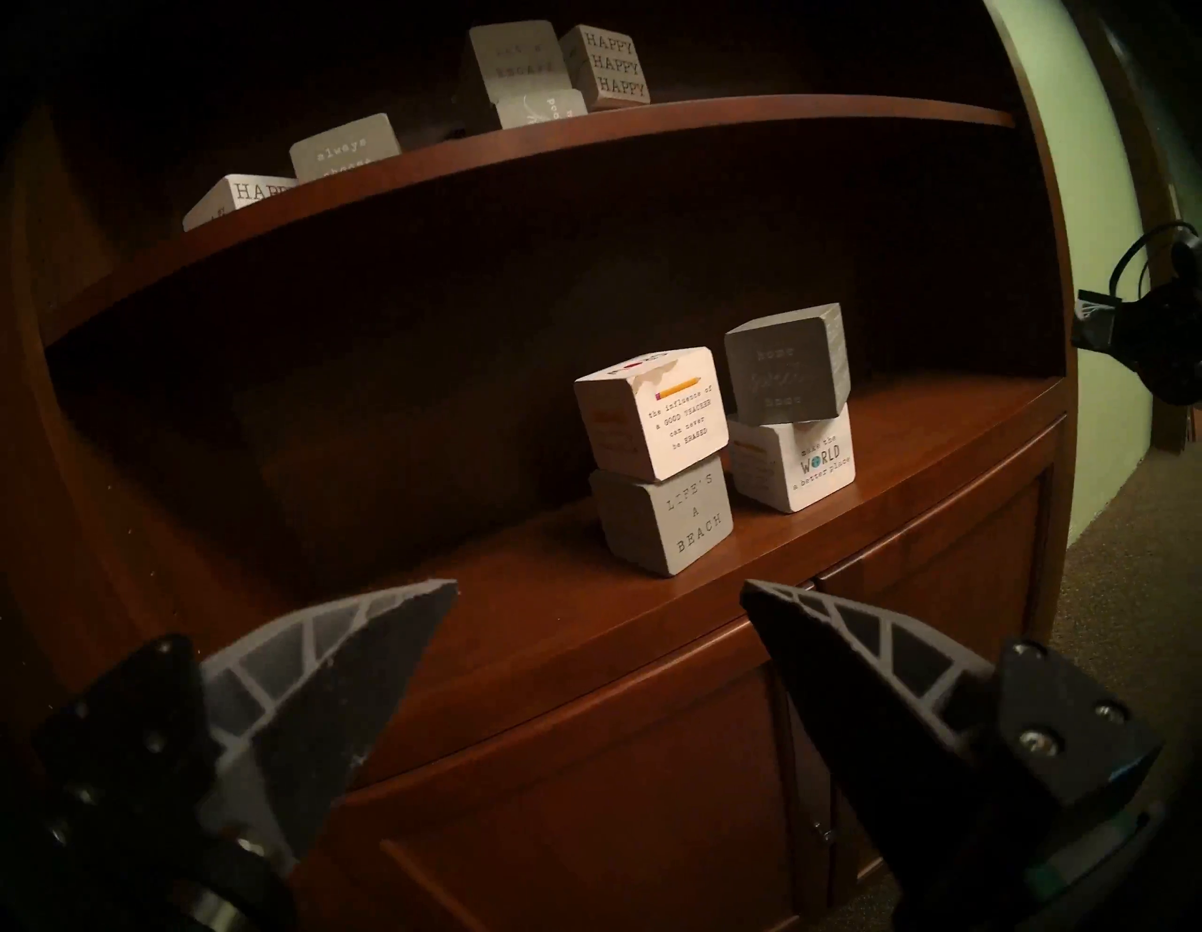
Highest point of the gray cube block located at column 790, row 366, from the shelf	14.6 cm
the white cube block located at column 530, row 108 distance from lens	33.7 cm
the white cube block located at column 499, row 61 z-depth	32.9 cm
